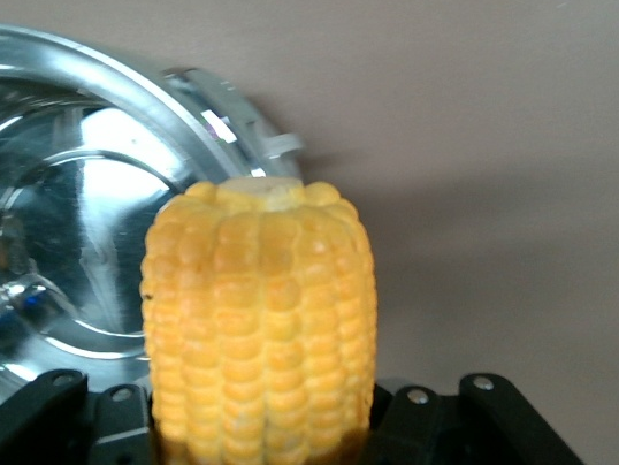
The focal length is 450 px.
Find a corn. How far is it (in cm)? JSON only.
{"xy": [260, 297], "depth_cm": 9.8}
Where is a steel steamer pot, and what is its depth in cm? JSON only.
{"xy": [74, 137], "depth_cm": 22.4}
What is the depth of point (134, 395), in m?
0.115
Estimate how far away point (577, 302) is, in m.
0.322
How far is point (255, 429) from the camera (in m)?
0.100
